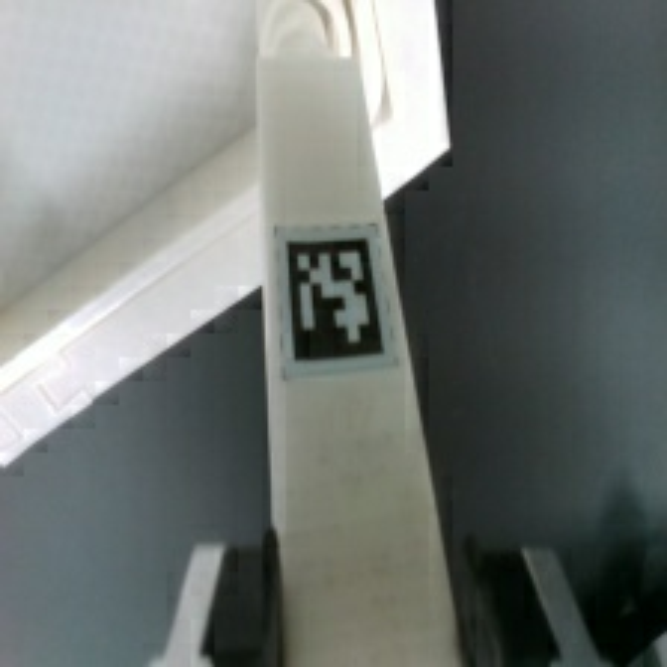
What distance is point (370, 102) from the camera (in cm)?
18.4

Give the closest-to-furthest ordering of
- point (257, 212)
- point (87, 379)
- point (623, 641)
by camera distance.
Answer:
point (257, 212)
point (87, 379)
point (623, 641)

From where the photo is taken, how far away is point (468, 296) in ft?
0.89

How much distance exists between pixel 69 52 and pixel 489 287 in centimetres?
21.6

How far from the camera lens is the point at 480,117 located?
0.23 metres

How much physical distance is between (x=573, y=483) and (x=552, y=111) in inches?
8.24

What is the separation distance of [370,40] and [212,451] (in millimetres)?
179

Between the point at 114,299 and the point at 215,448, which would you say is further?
the point at 215,448

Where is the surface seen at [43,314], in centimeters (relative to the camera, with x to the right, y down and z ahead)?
(-12.9, -0.3, 20.7)

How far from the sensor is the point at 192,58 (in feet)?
0.62

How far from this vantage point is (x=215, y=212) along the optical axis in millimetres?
190

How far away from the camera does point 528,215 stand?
255mm

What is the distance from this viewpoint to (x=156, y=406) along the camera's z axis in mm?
266

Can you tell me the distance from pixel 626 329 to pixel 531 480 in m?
0.10

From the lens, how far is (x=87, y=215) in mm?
210

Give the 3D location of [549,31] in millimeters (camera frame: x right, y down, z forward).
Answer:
(95, -76, 214)

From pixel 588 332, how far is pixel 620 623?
300 mm

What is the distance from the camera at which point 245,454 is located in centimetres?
29.5

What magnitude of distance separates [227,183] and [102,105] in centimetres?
5.3

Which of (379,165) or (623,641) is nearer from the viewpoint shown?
(379,165)

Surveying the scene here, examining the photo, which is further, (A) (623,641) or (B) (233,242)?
(A) (623,641)

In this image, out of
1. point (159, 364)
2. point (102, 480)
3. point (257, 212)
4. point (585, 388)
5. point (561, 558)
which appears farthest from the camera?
point (561, 558)

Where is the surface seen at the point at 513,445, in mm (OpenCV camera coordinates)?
(126, 47, 340)
